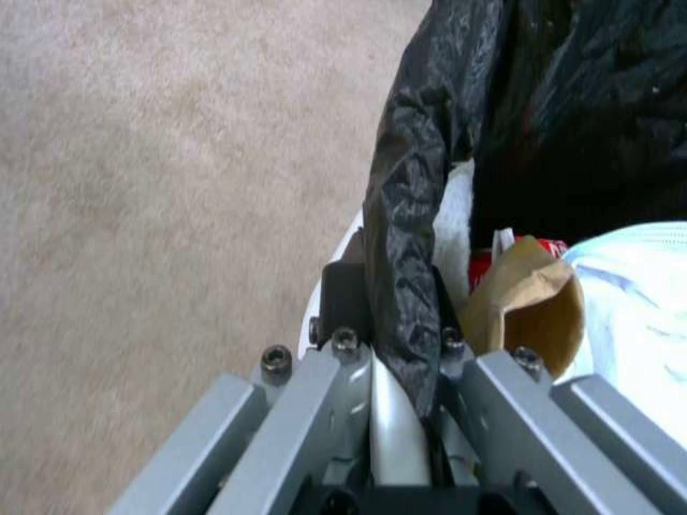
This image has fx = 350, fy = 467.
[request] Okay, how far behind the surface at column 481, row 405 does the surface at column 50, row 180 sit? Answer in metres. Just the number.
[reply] 0.355
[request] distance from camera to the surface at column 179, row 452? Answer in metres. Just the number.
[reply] 0.065
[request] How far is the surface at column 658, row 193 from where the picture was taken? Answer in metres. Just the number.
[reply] 0.186
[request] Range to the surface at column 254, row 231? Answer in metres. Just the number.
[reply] 0.522
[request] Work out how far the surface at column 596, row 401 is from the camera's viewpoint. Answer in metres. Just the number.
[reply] 0.074
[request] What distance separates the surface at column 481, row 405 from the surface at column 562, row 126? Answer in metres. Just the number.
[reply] 0.154
